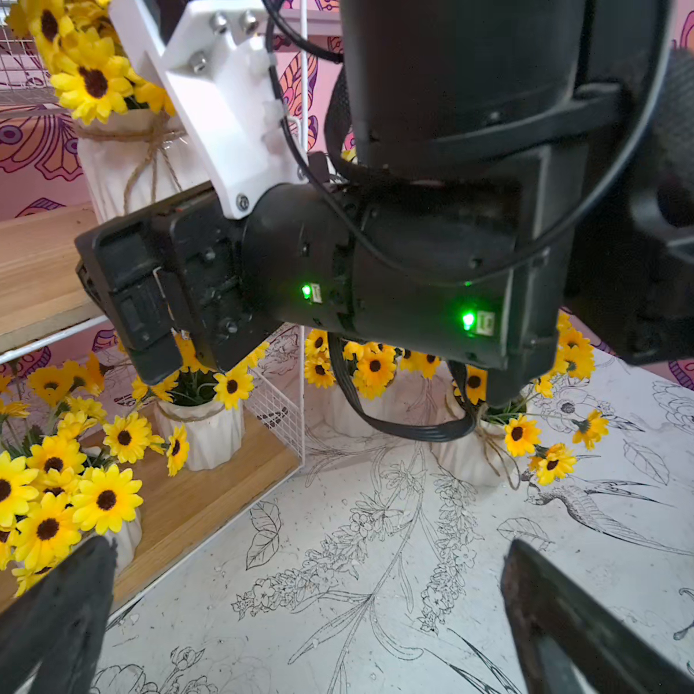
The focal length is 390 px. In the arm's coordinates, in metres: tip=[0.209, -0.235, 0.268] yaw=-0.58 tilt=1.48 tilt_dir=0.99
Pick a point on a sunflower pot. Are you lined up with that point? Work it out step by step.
Sunflower pot: at (213, 425)
Spot straight below the gripper: below the image
Error right in the image: about -0.094 m
Error up in the image: about 0.231 m
Image right, in the arm's axes = (cos(yaw), sin(yaw)) = (cos(-0.58), sin(-0.58)) = (0.836, -0.548)
Image up, in the arm's axes = (-sin(yaw), cos(yaw)) = (0.548, 0.836)
Move = error right * image right + error up * image up = -0.094 * (0.836, -0.548) + 0.231 * (0.548, 0.836) = (0.048, 0.245) m
Target = tip + move = (0.209, -0.235) + (0.048, 0.245) = (0.257, 0.010) m
Length of the move = sqrt(0.048^2 + 0.245^2) = 0.250 m
Lined up (within 0.02 m)? 0.250 >= 0.02, so no
